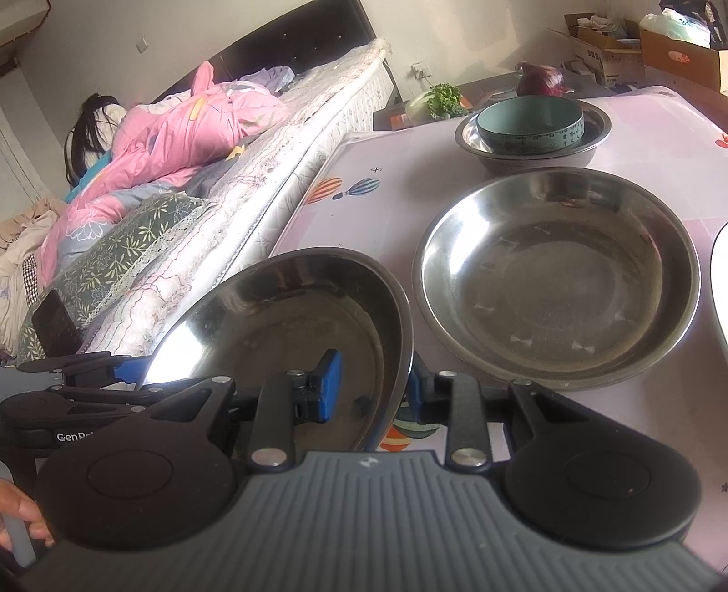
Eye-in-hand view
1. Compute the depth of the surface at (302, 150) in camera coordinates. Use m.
Its depth is about 0.65 metres.
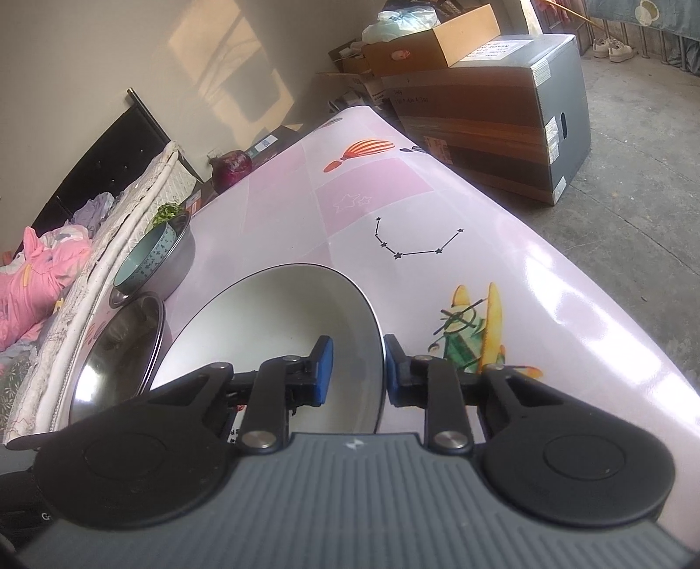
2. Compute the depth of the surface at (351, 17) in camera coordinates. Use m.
Its depth is about 1.48 metres.
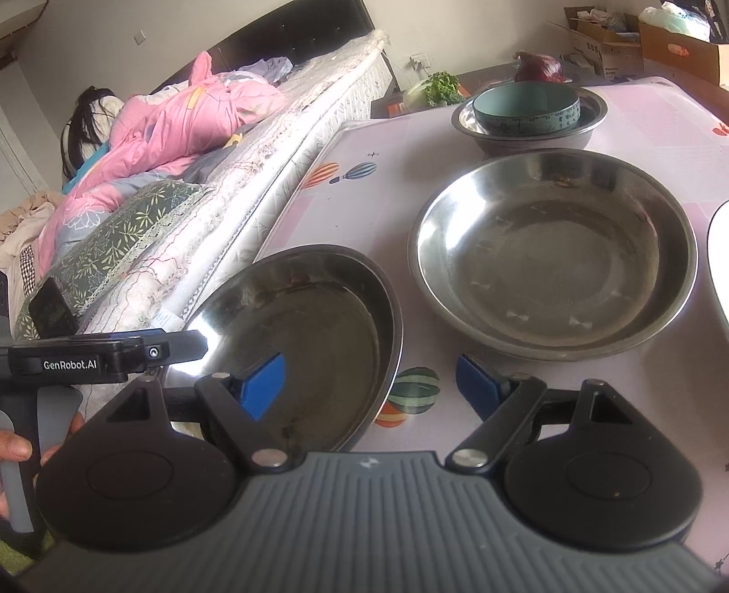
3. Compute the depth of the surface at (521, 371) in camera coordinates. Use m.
Its depth is about 0.17 metres.
